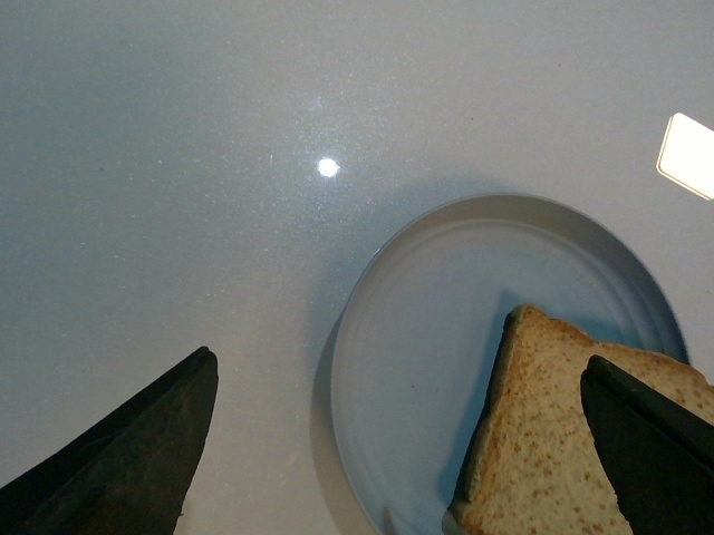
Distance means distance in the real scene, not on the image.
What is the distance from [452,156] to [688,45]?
24.0 cm

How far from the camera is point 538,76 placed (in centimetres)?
29.8

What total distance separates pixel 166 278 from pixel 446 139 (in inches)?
6.95

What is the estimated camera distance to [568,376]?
0.705 ft

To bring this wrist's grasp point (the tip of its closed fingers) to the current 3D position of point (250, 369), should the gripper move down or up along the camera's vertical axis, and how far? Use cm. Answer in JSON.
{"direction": "down", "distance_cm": 2.5}

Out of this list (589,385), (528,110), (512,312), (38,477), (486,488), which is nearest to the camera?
(38,477)

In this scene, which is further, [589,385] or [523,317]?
[523,317]

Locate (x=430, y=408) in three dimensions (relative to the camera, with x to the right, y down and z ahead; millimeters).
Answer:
(37, 67, 222)

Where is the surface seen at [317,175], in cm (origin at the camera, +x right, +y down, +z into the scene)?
(-2.2, -5.4, 24.5)

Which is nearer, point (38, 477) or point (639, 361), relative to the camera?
point (38, 477)

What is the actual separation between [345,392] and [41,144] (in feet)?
0.636

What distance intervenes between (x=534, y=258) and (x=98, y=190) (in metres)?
0.233

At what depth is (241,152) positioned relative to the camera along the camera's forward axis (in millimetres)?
239

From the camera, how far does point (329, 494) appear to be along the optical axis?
0.208 m

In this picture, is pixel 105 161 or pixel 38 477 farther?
pixel 105 161

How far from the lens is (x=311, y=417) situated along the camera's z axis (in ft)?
0.704

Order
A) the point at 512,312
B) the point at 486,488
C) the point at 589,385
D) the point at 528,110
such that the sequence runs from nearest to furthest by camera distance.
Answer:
the point at 589,385 < the point at 486,488 < the point at 512,312 < the point at 528,110

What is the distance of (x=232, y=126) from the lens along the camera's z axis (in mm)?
242

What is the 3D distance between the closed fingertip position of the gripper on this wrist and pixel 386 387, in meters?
0.122

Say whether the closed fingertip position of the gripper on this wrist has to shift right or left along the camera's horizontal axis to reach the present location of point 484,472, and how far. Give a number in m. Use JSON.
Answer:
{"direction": "right", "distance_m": 0.050}

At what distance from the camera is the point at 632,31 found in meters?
0.332

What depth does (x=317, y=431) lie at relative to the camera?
213mm

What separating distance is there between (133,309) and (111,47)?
14.5 centimetres

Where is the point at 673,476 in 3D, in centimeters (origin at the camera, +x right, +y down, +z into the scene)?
(5.4, 3.5, 7.5)

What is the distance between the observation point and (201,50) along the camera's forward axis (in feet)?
0.817

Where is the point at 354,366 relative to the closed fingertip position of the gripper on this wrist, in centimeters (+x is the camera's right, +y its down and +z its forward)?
(-1.0, 2.3, 11.4)

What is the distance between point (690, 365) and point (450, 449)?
133 mm
